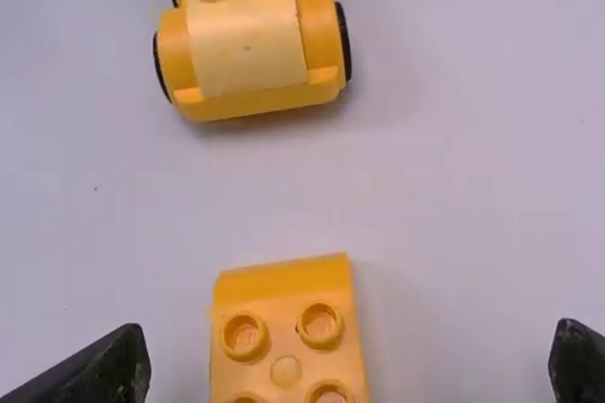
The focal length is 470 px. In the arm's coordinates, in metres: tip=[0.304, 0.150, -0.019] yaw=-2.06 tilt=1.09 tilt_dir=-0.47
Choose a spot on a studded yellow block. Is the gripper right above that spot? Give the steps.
Studded yellow block: pixel (289, 383)
Spot straight below the gripper: (350, 348)
Error right in the picture ≈ -0.011 m
Error up in the picture ≈ -0.006 m
Picture right, in the arm's axes = (cos(yaw), sin(yaw)) = (cos(-2.06), sin(-2.06)) = (-0.470, -0.883)
Picture up, in the arm's axes = (-sin(yaw), cos(yaw)) = (0.883, -0.470)
Move = error right × picture right + error up × picture up = -0.011 × (-0.470, -0.883) + (-0.006) × (0.883, -0.470) = (0.000, 0.013) m
New position = tip + move = (0.304, 0.150) + (0.000, 0.013) = (0.304, 0.163) m
Distance to move = √(0.000² + 0.013²) = 0.013 m
Lined up (within 0.02 m)? 0.013 < 0.02, so yes
